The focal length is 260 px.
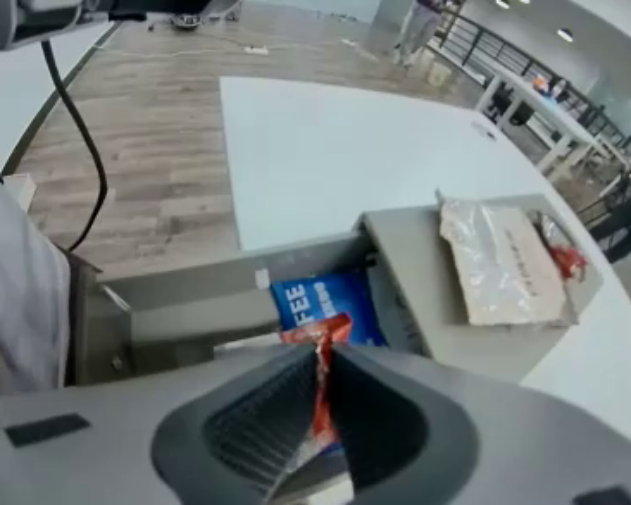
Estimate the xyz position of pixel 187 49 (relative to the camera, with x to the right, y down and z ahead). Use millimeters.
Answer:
(-1181, -1771, 1777)

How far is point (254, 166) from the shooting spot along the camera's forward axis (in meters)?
0.227

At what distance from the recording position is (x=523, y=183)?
361 mm

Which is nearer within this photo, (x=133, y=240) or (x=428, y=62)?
(x=133, y=240)

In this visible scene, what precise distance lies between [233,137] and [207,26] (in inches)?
128.81

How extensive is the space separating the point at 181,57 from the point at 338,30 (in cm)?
285.7

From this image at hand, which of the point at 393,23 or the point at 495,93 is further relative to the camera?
the point at 393,23

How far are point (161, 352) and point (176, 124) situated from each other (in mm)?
1553

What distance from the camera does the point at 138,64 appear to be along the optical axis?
1507mm

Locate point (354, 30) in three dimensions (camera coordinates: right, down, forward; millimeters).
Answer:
(645, -3771, 3461)

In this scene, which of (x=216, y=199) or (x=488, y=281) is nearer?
(x=488, y=281)

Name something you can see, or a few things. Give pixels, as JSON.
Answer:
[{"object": "red packet", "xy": [321, 386]}]

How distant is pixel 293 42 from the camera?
2.412 m

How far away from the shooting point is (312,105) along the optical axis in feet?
1.014

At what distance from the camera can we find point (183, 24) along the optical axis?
1.983m

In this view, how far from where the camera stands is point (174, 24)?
2.040 meters

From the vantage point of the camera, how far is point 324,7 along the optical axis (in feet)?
11.757

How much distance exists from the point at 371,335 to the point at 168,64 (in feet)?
7.878
